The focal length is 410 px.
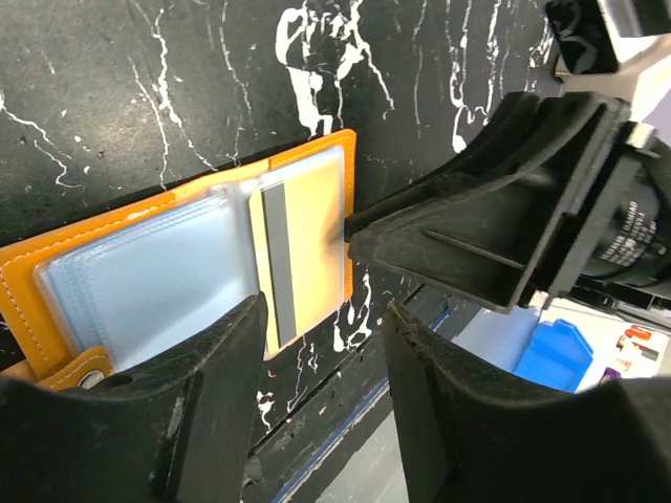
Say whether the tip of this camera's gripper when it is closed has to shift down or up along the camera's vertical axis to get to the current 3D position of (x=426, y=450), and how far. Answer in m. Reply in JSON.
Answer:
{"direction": "down", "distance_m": 0.020}

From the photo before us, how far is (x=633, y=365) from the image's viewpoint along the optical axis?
2.67 metres

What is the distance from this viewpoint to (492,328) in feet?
1.91

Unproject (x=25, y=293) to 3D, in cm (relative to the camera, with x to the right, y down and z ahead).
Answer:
(-8.6, 1.1, 11.5)

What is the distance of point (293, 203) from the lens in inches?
7.09

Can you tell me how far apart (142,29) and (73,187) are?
0.05 meters

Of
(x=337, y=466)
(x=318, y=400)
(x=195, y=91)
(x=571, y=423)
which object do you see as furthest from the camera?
(x=337, y=466)

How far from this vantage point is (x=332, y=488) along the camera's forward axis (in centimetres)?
35.5

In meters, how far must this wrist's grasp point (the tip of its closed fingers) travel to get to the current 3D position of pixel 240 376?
0.05

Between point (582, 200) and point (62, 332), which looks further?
point (582, 200)

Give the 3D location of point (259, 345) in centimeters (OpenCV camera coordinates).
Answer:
(-2.2, 2.9, 13.1)

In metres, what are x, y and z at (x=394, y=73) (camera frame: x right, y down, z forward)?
(0.035, -0.096, 0.218)

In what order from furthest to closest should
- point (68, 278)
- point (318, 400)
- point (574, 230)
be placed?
point (318, 400) → point (574, 230) → point (68, 278)

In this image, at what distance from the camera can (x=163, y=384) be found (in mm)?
72

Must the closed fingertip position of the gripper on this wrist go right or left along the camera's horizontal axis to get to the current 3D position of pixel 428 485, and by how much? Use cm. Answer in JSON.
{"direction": "right", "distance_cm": 2.1}

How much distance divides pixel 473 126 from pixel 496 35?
6.3cm

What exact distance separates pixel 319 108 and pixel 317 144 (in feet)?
0.05

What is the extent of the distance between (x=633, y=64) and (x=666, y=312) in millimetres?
286

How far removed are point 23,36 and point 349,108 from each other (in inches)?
5.23

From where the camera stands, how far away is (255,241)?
0.17 metres

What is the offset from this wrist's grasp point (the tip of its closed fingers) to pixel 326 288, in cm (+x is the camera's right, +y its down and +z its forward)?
(0.1, 0.0, 7.3)

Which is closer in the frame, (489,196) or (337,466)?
(489,196)

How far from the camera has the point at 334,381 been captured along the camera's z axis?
294 mm

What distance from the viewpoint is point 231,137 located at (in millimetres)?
157

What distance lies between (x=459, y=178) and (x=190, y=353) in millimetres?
161

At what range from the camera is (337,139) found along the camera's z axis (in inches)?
7.71

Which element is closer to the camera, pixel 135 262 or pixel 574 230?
pixel 135 262
